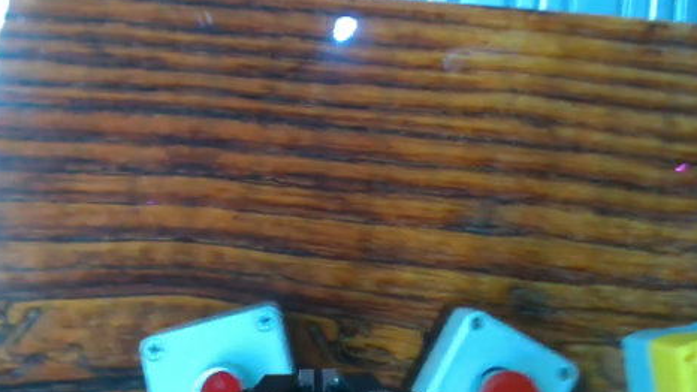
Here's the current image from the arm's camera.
**Question:** I'd like the distance from the camera to the spot at (x=389, y=207). Report lengths in millimetres. Just the number.
**Answer:** 462

**Question:** Let me check the distance from the spot at (x=430, y=32) to the spot at (x=362, y=320). Report lengths in millimetres. Just the number.
**Answer:** 206

**Question:** What's the camera depth reading for the spot at (x=434, y=350) in millimetres? Just the number.
**Answer:** 415

**Question:** How far is the spot at (x=389, y=207) located from the spot at (x=346, y=362) in millimetres? Just the number.
**Answer:** 108

**Question:** How far is the spot at (x=468, y=192) away from the spot at (x=434, y=350) in millimetres? Just the number.
**Answer:** 115

